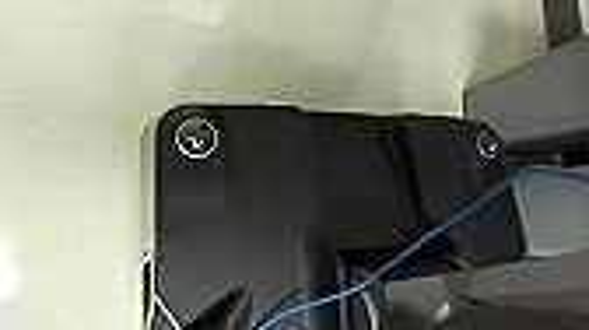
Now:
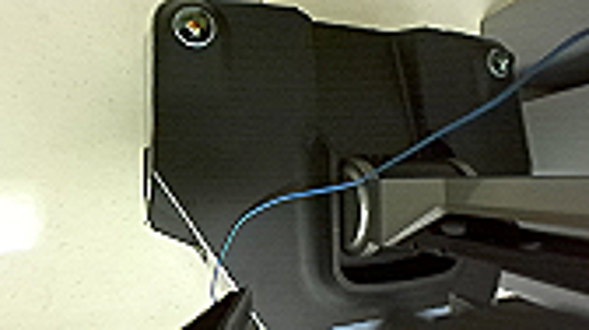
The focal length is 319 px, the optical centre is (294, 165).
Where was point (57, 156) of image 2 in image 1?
[47, 251]
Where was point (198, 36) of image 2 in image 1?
[201, 147]
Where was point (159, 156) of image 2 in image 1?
[160, 276]
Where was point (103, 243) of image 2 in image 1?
out of view
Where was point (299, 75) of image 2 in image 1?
[301, 177]
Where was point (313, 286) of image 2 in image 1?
out of view
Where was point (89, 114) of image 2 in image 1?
[82, 204]
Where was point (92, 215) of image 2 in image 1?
[83, 313]
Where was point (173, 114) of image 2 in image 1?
[176, 230]
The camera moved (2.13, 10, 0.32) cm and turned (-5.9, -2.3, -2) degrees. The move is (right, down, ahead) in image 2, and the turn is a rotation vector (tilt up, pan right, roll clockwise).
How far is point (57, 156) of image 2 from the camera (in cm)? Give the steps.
In image 1: (47, 251)
Lens distortion: small
Without the rotation = (47, 251) rotated by (5.9, 2.3, 2) degrees = (69, 207)
Shift in y = 207 - 156 = 51 px
Pixels from centre = 207 - 165 = 42 px
Depth = (focal length · move down - pixels from centre · move ahead) / shift = (319 · 10 - 42 · 0.32) / 51 = (3190 - 13.44) / 51 = 3176.56 / 51 = 62.3 cm
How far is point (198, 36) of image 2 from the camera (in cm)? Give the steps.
In image 1: (201, 147)
Lens distortion: small
Without the rotation = (201, 147) rotated by (5.9, 2.3, 2) degrees = (215, 111)
Shift in y = 111 - 36 = 75 px
Pixels from centre = 111 - 165 = -54 px
Depth = (focal length · move down - pixels from centre · move ahead) / shift = (319 · 10 - (-54) · 0.32) / 75 = (3190 - (-17.28)) / 75 = 3207.28 / 75 = 42.8 cm
